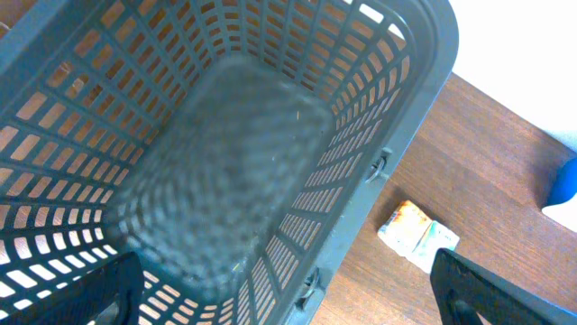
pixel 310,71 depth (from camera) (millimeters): 443
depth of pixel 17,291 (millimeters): 268
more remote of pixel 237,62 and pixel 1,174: pixel 237,62
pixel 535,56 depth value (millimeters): 446
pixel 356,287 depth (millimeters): 472
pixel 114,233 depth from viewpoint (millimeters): 443
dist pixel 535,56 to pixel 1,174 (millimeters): 692
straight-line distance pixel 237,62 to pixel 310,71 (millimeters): 137
